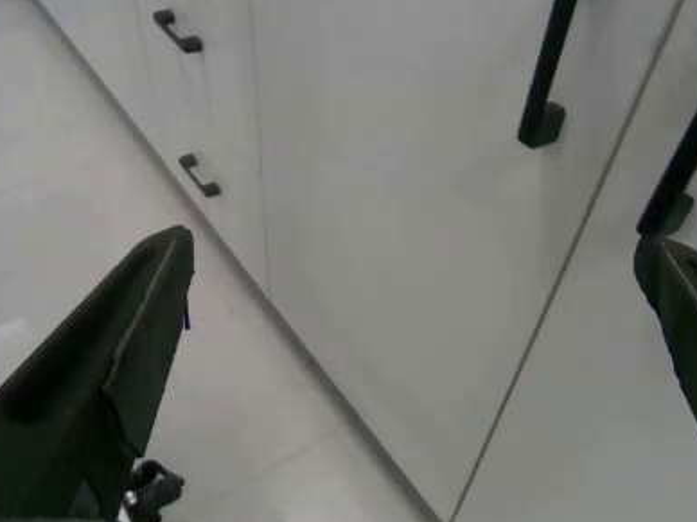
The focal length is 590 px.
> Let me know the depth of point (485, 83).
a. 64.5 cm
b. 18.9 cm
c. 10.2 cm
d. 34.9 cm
d.
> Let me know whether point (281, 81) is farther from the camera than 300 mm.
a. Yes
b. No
a.
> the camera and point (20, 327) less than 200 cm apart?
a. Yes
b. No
a.
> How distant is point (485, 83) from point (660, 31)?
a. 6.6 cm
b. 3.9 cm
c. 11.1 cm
c.
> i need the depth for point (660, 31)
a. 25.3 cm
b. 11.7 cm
a.
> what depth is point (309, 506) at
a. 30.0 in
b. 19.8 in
a.
